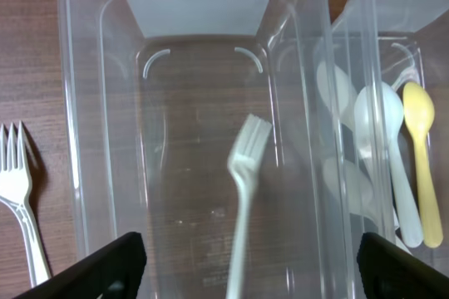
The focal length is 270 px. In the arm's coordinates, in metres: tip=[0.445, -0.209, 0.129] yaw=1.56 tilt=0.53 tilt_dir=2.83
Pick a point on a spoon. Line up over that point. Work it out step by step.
Spoon: at (418, 108)
Spot straight below the gripper: (225, 197)
Offset right in the image ≈ 0.180 m
Offset up in the image ≈ 0.082 m
Image right, in the arm's axes = (cos(yaw), sin(yaw)) = (cos(1.56), sin(1.56)) = (0.011, 1.000)
Image up, in the arm's axes = (-sin(yaw), cos(yaw)) = (-1.000, 0.011)
Move = offset right × image right + offset up × image up = 0.180 × (0.011, 1.000) + 0.082 × (-1.000, 0.011) = (-0.080, 0.181) m
New position = tip + move = (0.445, -0.209) + (-0.080, 0.181) = (0.365, -0.028) m
Distance to move = √((-0.080)² + 0.181²) = 0.198 m
Lined up before moving (within 0.02 m)? 0.198 ≥ 0.02, so no
